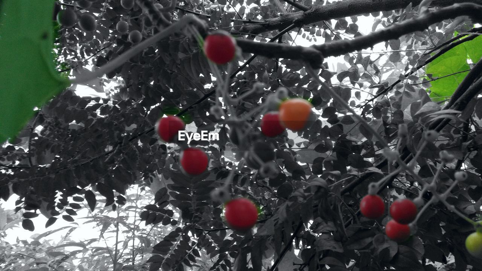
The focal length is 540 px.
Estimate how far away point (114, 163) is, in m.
0.356
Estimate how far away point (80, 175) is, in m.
0.346
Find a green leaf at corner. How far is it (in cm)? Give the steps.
Location: (446, 69)
Endpoints: (433, 99), (461, 45)
Size in the image = sqrt((461 - 433)^2 + (99 - 45)^2) = 61 px
Actual size ≈ 4.9 cm
Depth = focal length * actual size / size in the image = 540 * 4.9 / 61 = 43.4 cm
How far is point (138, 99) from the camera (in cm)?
37.0
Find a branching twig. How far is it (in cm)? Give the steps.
Location: (137, 49)
Endpoints: (72, 82), (196, 17)
Size in the image = sqrt((196 - 72)^2 + (82 - 17)^2) = 140 px
Actual size ≈ 4.1 cm
Depth = focal length * actual size / size in the image = 540 * 4.1 / 140 = 15.8 cm
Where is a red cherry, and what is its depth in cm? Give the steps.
Location: (241, 213)
Endpoints: (225, 205), (255, 223)
Size in the image = sqrt((255 - 225)^2 + (223 - 205)^2) = 35 px
Actual size ≈ 1.1 cm
Depth = focal length * actual size / size in the image = 540 * 1.1 / 35 = 17.0 cm
